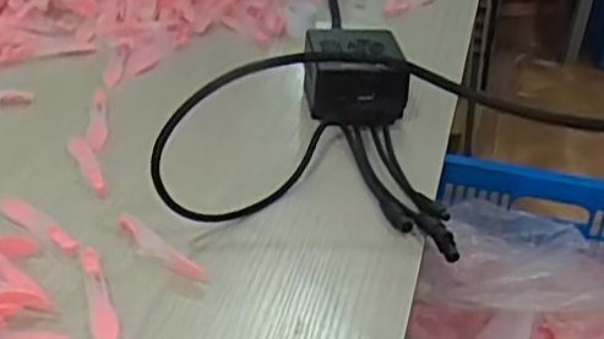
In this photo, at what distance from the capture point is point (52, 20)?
0.74 meters

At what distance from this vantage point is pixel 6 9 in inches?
29.29

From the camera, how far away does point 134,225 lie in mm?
485

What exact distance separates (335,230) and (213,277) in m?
0.09

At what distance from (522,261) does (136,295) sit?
74.1 cm

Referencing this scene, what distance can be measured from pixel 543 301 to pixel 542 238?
159mm

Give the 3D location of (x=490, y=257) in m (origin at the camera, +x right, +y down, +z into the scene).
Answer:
(0.262, 0.122, 1.066)

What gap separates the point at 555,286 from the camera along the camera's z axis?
1.02m

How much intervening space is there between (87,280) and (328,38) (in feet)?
0.97

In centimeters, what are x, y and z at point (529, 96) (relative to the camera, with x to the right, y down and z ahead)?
(64.5, -20.8, 217.7)

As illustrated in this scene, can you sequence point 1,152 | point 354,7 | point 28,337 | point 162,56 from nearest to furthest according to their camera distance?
point 28,337 → point 1,152 → point 162,56 → point 354,7

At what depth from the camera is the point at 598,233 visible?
117.4 cm

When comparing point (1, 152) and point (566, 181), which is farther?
point (566, 181)

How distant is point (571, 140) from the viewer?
5.940ft

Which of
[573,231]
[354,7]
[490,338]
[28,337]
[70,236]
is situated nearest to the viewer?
[28,337]

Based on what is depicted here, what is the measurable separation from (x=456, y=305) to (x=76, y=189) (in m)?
0.59

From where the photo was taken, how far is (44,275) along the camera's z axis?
18.05 inches

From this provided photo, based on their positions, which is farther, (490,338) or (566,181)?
(566,181)

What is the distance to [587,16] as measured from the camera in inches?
82.99

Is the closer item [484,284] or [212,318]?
[212,318]

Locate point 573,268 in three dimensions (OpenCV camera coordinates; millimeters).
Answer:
(380, 139, 1069)

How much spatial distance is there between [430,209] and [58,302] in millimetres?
239

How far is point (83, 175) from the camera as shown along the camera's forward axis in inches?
21.17
